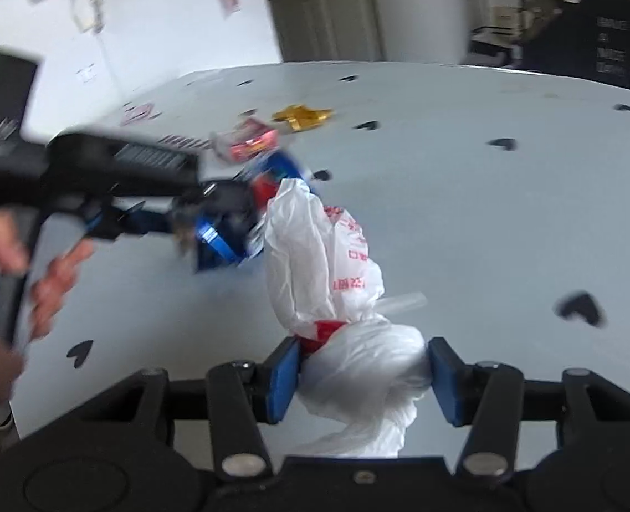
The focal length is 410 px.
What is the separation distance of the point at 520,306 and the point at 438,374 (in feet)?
0.41

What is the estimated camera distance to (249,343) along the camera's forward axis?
0.24 meters

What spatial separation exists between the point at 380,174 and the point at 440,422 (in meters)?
0.24

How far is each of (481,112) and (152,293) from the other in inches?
15.17

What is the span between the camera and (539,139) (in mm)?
345

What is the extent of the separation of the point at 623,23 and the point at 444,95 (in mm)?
1653

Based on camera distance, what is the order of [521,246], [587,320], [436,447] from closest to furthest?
[436,447] → [587,320] → [521,246]

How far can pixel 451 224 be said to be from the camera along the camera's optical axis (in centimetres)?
27.9

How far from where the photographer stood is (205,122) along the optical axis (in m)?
0.64

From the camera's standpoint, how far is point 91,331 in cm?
29.2

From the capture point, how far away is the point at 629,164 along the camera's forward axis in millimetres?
280

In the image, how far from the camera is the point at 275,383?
3.98 inches

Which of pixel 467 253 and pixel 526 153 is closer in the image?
pixel 467 253

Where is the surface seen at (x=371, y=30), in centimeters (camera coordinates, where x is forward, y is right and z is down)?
(221.5, 30.8, -136.3)

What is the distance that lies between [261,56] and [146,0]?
1.543ft

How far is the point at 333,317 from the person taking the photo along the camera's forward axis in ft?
0.44

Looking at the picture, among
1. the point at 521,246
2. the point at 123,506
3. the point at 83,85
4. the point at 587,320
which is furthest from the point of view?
the point at 83,85

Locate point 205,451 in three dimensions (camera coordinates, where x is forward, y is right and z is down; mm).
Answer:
(177, -54, 92)

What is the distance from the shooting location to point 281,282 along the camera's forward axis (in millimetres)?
140

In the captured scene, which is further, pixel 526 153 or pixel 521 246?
pixel 526 153

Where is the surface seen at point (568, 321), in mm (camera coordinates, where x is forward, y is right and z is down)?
(190, 135, 36)

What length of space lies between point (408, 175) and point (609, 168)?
0.593 ft

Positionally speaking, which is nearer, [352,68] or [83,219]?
[83,219]
